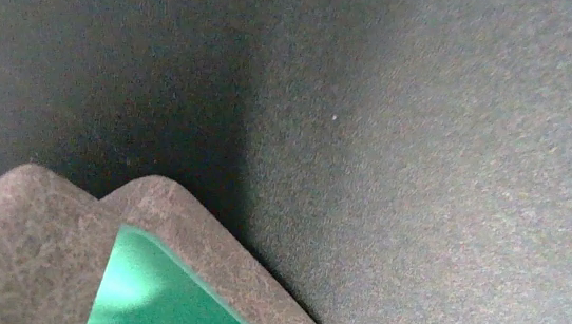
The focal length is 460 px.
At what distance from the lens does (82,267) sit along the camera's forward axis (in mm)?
62

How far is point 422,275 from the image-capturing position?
9.8 centimetres

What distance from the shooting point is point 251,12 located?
7.2 cm

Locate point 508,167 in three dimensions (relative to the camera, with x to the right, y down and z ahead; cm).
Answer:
(3.8, 0.1, 8.2)

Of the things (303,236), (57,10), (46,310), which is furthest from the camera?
(303,236)

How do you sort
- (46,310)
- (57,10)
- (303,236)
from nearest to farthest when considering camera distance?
1. (46,310)
2. (57,10)
3. (303,236)

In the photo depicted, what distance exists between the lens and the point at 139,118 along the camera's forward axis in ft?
0.28

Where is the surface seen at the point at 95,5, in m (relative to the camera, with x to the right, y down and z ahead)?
(-0.032, -0.026, 0.074)

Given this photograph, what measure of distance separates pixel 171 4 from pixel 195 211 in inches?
1.52

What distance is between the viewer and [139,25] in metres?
0.07

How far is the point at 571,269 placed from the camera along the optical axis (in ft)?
0.30

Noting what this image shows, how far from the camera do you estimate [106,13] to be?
0.07m

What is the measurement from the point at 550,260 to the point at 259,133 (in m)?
0.06

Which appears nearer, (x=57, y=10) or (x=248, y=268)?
(x=57, y=10)

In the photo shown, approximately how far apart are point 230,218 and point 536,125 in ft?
0.19

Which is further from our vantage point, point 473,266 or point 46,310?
point 473,266

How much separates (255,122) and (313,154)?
0.040ft

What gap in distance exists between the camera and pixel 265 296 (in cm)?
9.8

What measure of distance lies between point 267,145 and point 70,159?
4.3cm

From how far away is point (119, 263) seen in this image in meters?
0.09

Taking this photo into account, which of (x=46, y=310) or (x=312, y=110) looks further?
(x=312, y=110)

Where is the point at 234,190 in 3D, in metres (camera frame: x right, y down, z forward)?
(-0.010, 0.006, 0.092)

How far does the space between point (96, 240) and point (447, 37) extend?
0.199 ft
